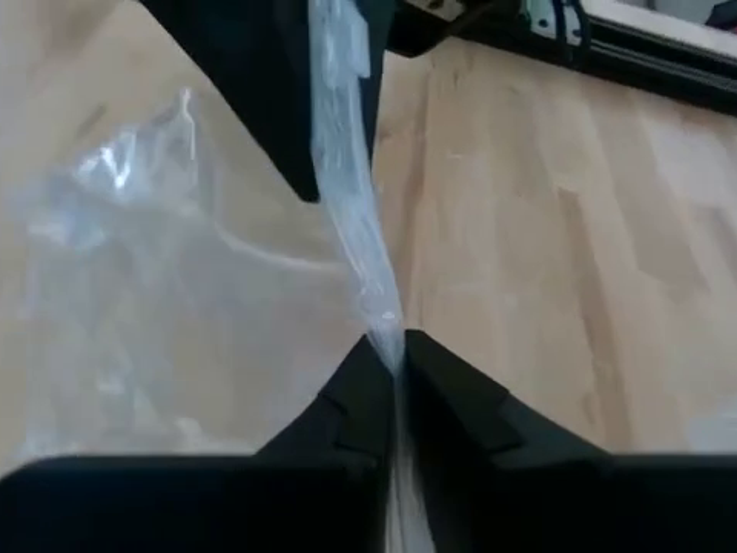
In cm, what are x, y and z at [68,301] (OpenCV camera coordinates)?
(-12.2, 1.0, 19.5)

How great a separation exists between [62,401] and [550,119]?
350 mm

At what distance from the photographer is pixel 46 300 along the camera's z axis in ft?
0.634

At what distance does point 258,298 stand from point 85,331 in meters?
0.070

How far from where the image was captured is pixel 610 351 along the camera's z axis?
25.2 cm

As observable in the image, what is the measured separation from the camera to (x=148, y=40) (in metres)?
0.309

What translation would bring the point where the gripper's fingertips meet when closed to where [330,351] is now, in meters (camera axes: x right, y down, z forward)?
(-0.021, 0.014, 0.104)

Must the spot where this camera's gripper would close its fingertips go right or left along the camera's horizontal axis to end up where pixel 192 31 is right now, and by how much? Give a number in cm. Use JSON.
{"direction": "left", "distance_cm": 4.7}

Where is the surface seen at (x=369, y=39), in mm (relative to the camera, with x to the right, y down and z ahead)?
(0, -59, 123)

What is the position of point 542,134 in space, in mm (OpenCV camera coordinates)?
(122, -100, 355)

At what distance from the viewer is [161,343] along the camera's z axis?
19.6 cm

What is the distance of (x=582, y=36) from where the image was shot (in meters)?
0.402

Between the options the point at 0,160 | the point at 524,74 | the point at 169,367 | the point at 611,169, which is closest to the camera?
the point at 169,367

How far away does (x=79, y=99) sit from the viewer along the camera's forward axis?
26.4 centimetres

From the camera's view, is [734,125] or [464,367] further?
[734,125]

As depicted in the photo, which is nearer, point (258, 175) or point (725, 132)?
point (258, 175)

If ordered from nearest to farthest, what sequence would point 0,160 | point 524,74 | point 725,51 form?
point 0,160, point 524,74, point 725,51

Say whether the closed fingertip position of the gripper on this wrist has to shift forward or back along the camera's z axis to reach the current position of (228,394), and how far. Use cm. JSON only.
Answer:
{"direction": "forward", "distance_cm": 8.1}

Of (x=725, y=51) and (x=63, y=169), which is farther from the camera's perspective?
(x=725, y=51)

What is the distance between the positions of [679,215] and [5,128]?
15.76 inches

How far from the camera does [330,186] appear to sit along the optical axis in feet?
0.383

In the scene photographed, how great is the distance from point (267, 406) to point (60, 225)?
125 mm

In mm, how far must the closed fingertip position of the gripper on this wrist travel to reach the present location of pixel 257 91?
70

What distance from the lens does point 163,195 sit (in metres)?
0.240

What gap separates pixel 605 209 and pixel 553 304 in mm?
98

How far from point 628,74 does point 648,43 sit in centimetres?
5.2

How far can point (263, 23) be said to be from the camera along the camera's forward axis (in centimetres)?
11.0
